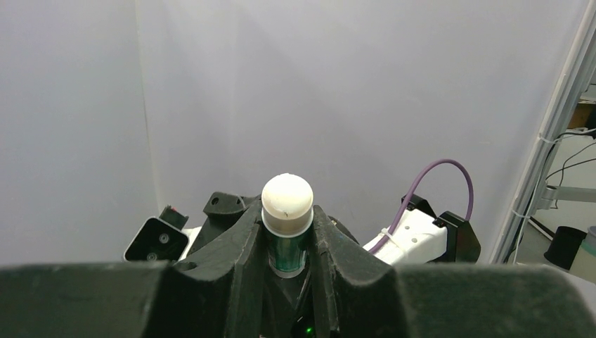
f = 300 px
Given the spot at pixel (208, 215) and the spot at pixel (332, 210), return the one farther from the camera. The spot at pixel (332, 210).
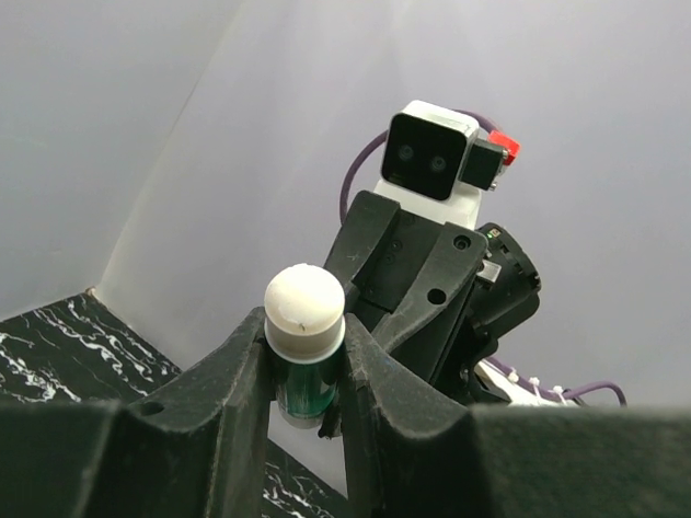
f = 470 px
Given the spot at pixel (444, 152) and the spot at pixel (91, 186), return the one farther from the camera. The spot at pixel (91, 186).
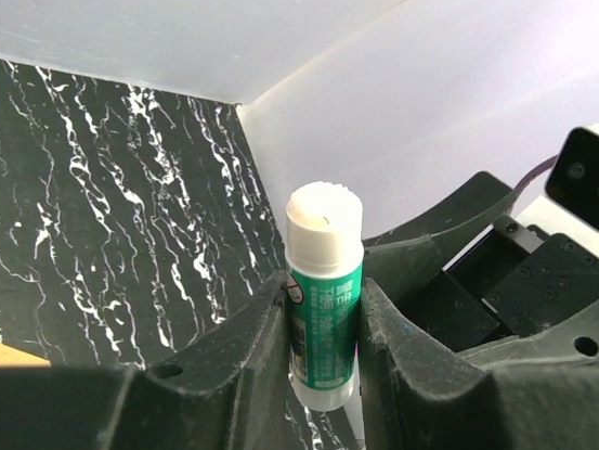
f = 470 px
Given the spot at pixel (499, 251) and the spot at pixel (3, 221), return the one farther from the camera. The spot at pixel (3, 221).
